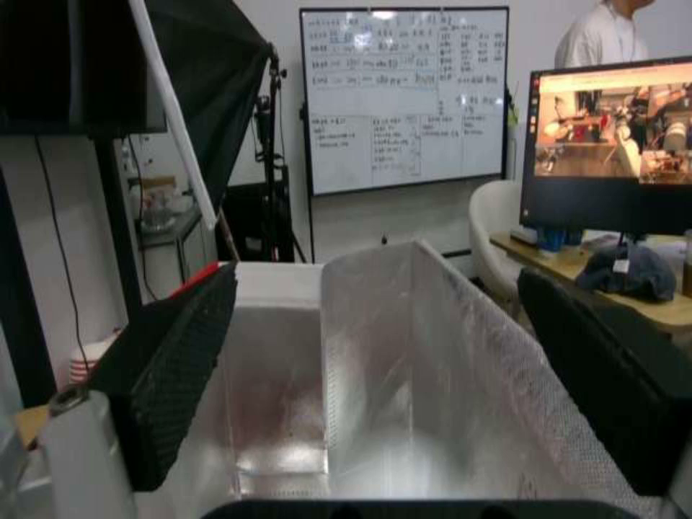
Query: Nearer to camera: point 566,146, or point 147,355?
Result: Point 147,355.
Query: Which is the more distant of point 202,246 and point 305,196?
Result: Point 305,196.
Query: Looking at this photo, what's the depth of point 667,133?
Result: 102.5 cm.
Query: From this vantage point, how far off is point 358,34?
Result: 231.4 cm.
Query: If you measured straight from point 305,196 to point 566,146 with a ruler, what would you get?
Result: 180.4 cm.
Query: Please compute the straight-line distance between point 358,34 and point 147,355.
Result: 251.1 cm.
